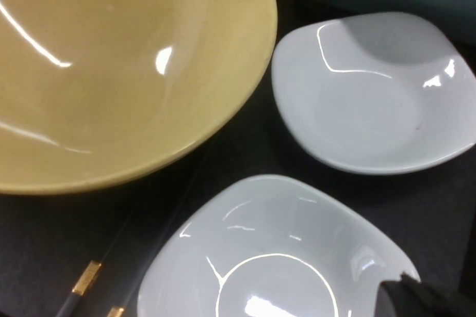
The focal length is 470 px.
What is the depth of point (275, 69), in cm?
29.7
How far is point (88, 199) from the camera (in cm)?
29.4
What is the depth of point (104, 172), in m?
0.205
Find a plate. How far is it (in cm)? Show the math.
Location: (269, 268)
Endpoints: (146, 273), (416, 273)
Size in pixels = 416 - 146 = 270 px
Actual size ≈ 13.9 cm
Distance = focal length * actual size / size in pixels = 470 * 13.9 / 270 = 24.2 cm
